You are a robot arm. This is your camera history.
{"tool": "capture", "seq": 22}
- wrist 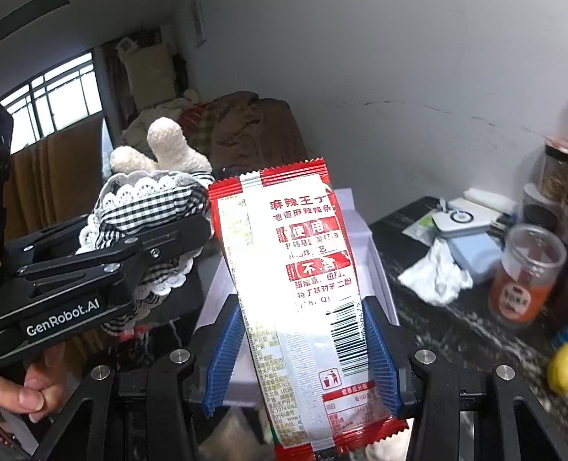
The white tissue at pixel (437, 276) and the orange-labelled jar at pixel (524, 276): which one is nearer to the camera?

The orange-labelled jar

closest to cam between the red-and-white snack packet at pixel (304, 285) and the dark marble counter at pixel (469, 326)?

The red-and-white snack packet

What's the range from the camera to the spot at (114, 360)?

Approximately 32.9cm

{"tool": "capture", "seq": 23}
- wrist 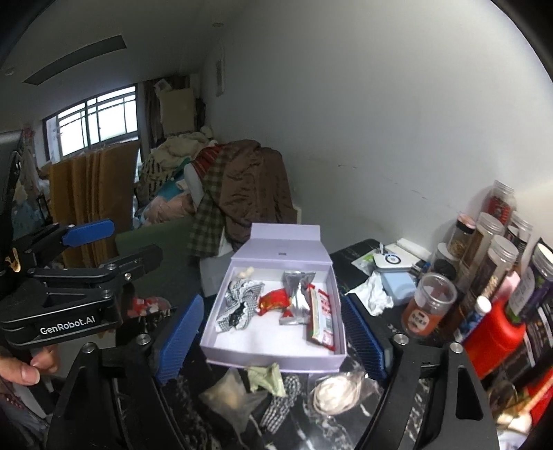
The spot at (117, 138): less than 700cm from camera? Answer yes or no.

Yes

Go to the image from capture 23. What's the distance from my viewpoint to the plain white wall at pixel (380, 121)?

Approximately 49.8cm

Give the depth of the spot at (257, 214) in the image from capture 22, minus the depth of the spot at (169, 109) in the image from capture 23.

-218.5cm

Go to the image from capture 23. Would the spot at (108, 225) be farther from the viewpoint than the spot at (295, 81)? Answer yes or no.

No

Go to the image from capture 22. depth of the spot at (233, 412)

Approximately 25.6cm

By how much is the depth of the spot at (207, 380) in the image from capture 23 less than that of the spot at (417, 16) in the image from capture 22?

12.1cm

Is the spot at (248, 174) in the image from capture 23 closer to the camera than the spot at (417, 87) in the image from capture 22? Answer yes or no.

No

